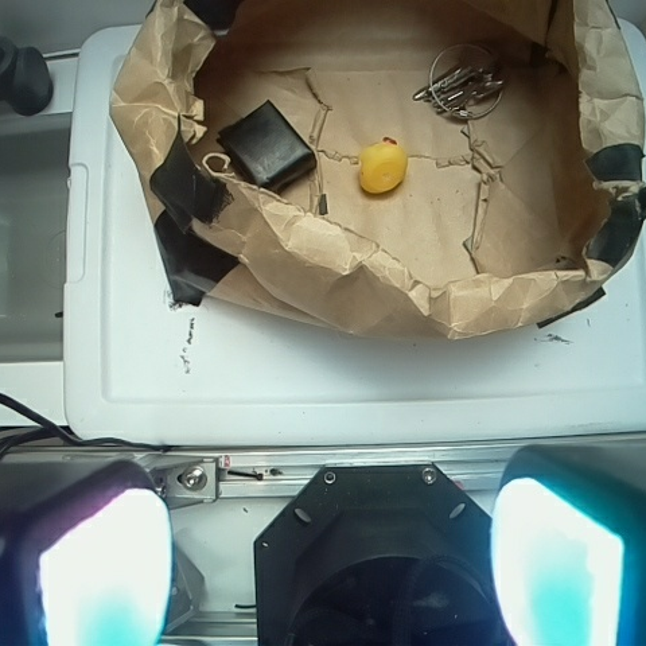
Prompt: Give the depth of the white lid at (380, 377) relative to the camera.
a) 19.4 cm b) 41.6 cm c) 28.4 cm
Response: c) 28.4 cm

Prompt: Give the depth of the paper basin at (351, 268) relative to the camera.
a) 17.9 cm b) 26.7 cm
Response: a) 17.9 cm

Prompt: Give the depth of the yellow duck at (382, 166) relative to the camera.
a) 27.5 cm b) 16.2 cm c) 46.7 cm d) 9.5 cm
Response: a) 27.5 cm

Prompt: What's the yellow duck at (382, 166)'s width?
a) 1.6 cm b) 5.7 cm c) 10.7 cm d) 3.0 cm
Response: d) 3.0 cm

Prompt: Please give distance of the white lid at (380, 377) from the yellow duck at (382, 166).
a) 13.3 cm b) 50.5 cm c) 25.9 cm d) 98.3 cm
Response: a) 13.3 cm

